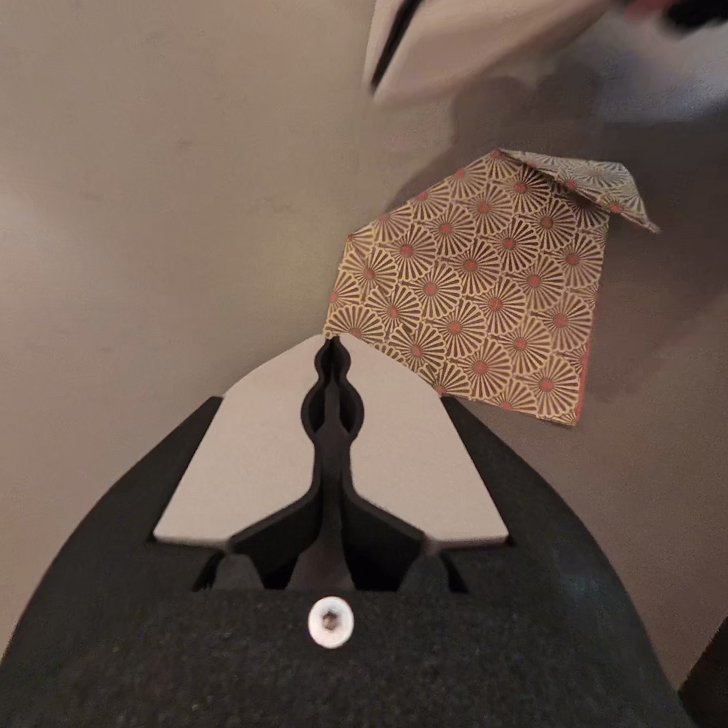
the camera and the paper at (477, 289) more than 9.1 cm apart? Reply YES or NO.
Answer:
YES
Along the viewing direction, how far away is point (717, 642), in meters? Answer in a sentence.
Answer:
The distance from the camera to point (717, 642) is 0.135 m.
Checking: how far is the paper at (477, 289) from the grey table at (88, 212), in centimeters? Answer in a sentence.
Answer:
The distance of the paper at (477, 289) from the grey table at (88, 212) is about 16.9 cm.
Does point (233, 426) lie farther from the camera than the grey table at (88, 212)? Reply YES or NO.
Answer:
NO
